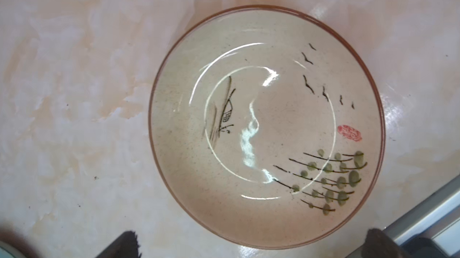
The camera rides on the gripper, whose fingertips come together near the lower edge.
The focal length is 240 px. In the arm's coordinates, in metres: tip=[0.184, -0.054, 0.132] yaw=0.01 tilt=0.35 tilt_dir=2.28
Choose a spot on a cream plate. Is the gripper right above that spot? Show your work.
Cream plate: at (266, 117)
Going straight down, the gripper lands at: (278, 137)
Gap right in the picture ≈ -0.011 m
Gap up in the picture ≈ 0.017 m
Picture right, in the arm's axes = (cos(yaw), sin(yaw)) = (cos(0.01), sin(0.01)) = (1.000, 0.010)
Picture up, in the arm's axes = (-sin(yaw), cos(yaw)) = (-0.010, 1.000)
Move = gap right · picture right + gap up · picture up = -0.011 · (1.000, 0.010) + 0.017 · (-0.010, 1.000) = (-0.011, 0.017) m
Goal = tip + move = (0.184, -0.054) + (-0.011, 0.017) = (0.173, -0.037) m
Length of the move = √((-0.011)² + 0.017²) = 0.02025 m
Lined up (within 0.02 m)? 0.02025 ≥ 0.02, so no
